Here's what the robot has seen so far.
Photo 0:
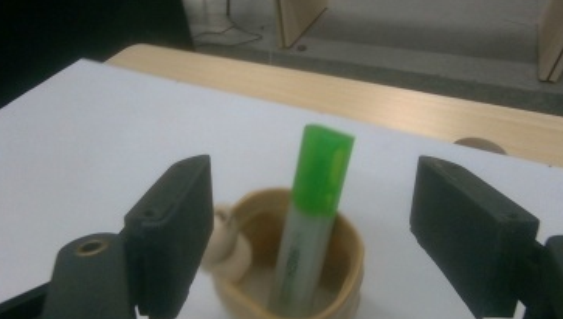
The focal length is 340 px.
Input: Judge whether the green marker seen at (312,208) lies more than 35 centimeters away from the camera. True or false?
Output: False
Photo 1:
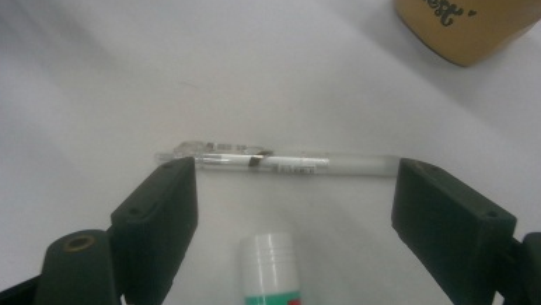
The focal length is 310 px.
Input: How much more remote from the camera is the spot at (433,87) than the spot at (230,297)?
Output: 4.1 centimeters
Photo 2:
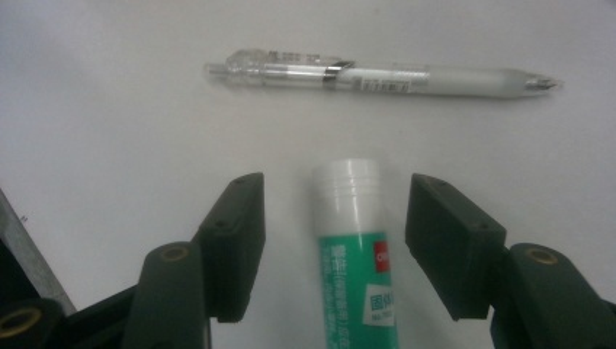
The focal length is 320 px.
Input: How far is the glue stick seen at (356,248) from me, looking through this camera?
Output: 10.4 centimeters
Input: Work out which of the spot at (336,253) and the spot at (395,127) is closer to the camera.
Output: The spot at (336,253)
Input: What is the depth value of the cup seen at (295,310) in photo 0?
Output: 17.6 centimeters
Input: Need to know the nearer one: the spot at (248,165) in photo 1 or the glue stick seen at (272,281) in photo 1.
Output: The glue stick seen at (272,281) in photo 1
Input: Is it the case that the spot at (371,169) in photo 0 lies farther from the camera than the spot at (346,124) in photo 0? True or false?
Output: False
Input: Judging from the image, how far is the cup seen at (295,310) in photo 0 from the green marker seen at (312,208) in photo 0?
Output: 5.8 centimeters
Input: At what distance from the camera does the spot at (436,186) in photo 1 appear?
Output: 7.9 centimeters
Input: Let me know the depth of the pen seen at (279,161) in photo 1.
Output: 16.7 centimeters
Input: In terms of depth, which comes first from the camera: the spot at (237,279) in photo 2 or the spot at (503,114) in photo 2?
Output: The spot at (237,279) in photo 2
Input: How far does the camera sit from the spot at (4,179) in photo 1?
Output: 17.6 centimeters
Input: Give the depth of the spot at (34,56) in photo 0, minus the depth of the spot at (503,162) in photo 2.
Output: 80.8 centimeters
